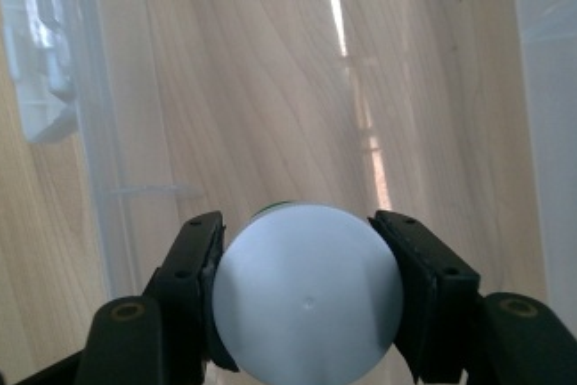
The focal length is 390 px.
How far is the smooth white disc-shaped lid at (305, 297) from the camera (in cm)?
7.7
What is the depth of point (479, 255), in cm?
21.6
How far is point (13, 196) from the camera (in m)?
0.195
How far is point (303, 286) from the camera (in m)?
0.073
